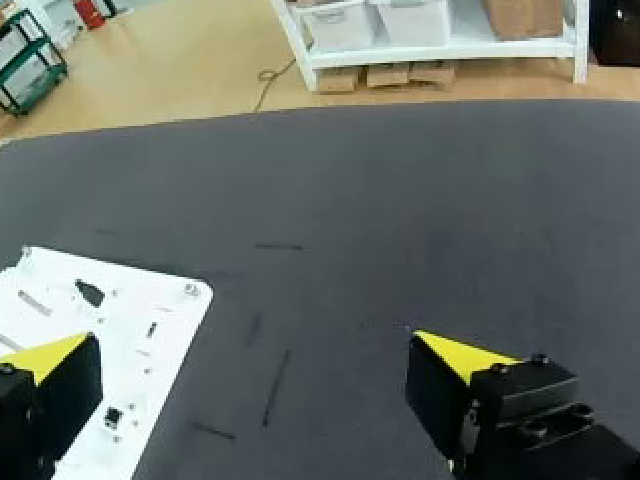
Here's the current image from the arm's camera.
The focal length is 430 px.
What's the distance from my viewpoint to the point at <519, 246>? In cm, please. 30.2 cm from the camera.
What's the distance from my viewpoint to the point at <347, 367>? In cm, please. 29.1 cm from the camera.
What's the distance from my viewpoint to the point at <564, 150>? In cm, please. 33.4 cm from the camera.
